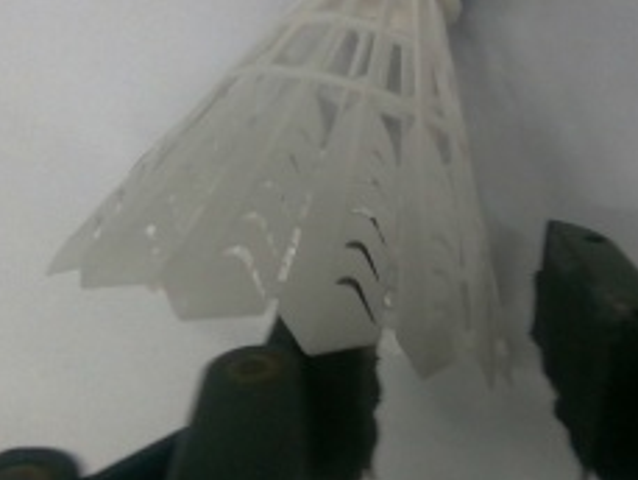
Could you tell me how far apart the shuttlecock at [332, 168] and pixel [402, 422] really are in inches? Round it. roughly 3 inches
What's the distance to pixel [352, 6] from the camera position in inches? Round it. roughly 3 inches
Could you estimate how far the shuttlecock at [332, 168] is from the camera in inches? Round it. roughly 3 inches
